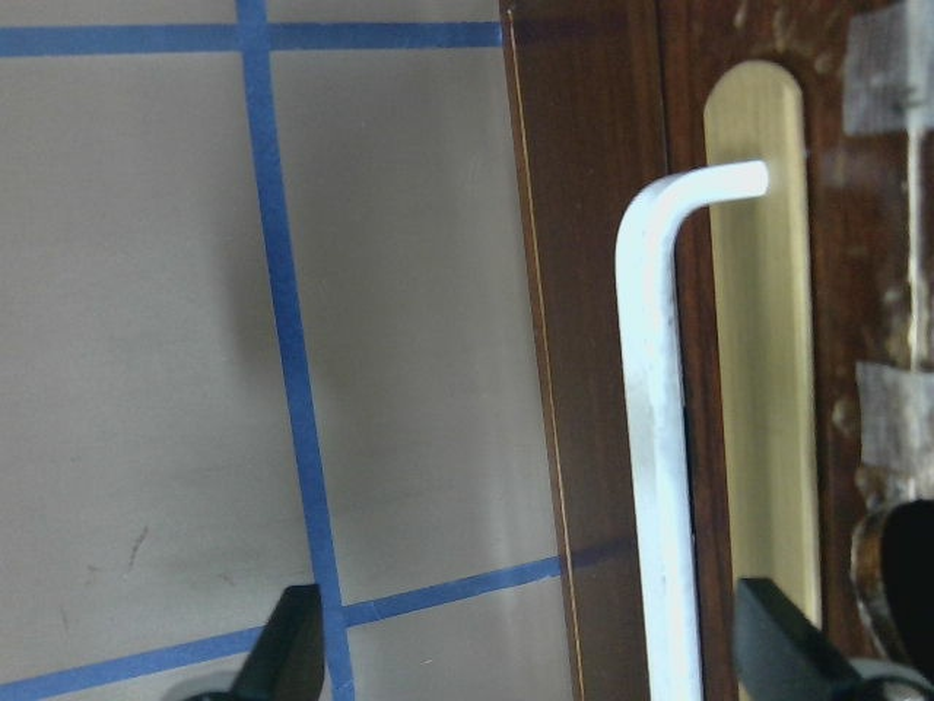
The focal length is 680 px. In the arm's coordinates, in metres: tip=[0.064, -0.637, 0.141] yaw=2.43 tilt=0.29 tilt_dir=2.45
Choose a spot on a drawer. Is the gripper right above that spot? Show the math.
Drawer: pixel (834, 249)
Spot straight below the gripper: (410, 454)
Error right in the picture ≈ 0.056 m
Error up in the picture ≈ 0.080 m
Picture right, in the arm's axes = (cos(yaw), sin(yaw)) = (cos(2.43), sin(2.43)) = (-0.757, 0.653)
Picture up, in the arm's axes = (-sin(yaw), cos(yaw)) = (-0.653, -0.757)
Move = error right · picture right + error up · picture up = 0.056 · (-0.757, 0.653) + 0.080 · (-0.653, -0.757) = (-0.095, -0.024) m
Goal = tip + move = (0.064, -0.637) + (-0.095, -0.024) = (-0.031, -0.661) m
Distance to move = √((-0.095)² + (-0.024)²) = 0.098 m
Lined up (within 0.02 m)? 0.098 ≥ 0.02, so no
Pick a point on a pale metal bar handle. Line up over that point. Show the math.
Pale metal bar handle: pixel (648, 440)
Spot straight below the gripper: (410, 454)
Error right in the picture ≈ 0.024 m
Error up in the picture ≈ 0.039 m
Picture right, in the arm's axes = (cos(yaw), sin(yaw)) = (cos(2.43), sin(2.43)) = (-0.757, 0.653)
Picture up, in the arm's axes = (-sin(yaw), cos(yaw)) = (-0.653, -0.757)
Move = error right · picture right + error up · picture up = 0.024 · (-0.757, 0.653) + 0.039 · (-0.653, -0.757) = (-0.044, -0.014) m
Goal = tip + move = (0.064, -0.637) + (-0.044, -0.014) = (0.020, -0.651) m
Distance to move = √((-0.044)² + (-0.014)²) = 0.046 m
Already lined up (within 0.02 m)? 0.046 ≥ 0.02, so no
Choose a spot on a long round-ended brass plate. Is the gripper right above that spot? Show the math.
Long round-ended brass plate: pixel (759, 365)
Spot straight below the gripper: (410, 454)
Error right in the picture ≈ 0.054 m
Error up in the picture ≈ 0.054 m
Picture right, in the arm's axes = (cos(yaw), sin(yaw)) = (cos(2.43), sin(2.43)) = (-0.757, 0.653)
Picture up, in the arm's axes = (-sin(yaw), cos(yaw)) = (-0.653, -0.757)
Move = error right · picture right + error up · picture up = 0.054 · (-0.757, 0.653) + 0.054 · (-0.653, -0.757) = (-0.076, -0.006) m
Goal = tip + move = (0.064, -0.637) + (-0.076, -0.006) = (-0.012, -0.643) m
Distance to move = √((-0.076)² + (-0.006)²) = 0.076 m
Lined up (within 0.02 m)? 0.076 ≥ 0.02, so no
